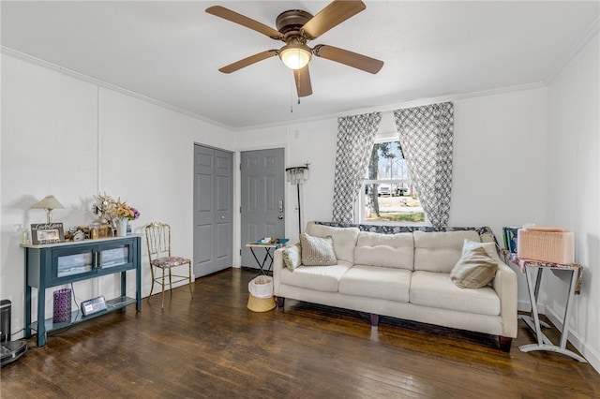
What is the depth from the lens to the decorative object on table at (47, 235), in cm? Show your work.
Opposite edges: (31, 234), (63, 232)
Physical size across the view ≈ 30.0 cm
Size in the image = √((63 - 31)² + (234 - 232)²) = 32 px
Focal length ≈ 290 px
Depth = focal length × physical size / size in the image = 290 × 30.0 / 32 = 271.9 cm
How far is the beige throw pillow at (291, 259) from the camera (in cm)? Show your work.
Opposite edges: (291, 244), (291, 271)
Physical size across the view ≈ 30.6 cm
Size in the image = 271 - 244 = 27 px
Depth = focal length × physical size / size in the image = 290 × 30.6 / 27 = 328.7 cm
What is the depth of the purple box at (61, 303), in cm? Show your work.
Opposite edges: (62, 288), (62, 323)
Physical size across the view ≈ 33.1 cm
Size in the image = 323 - 288 = 35 px
Depth = focal length × physical size / size in the image = 290 × 33.1 / 35 = 274.3 cm
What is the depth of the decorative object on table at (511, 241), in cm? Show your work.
Opposite edges: (514, 227), (510, 253)
Physical size across the view ≈ 26.0 cm
Size in the image = √((514 - 510)² + (253 - 227)²) = 26 px
Depth = focal length × physical size / size in the image = 290 × 26.0 / 26 = 290.0 cm
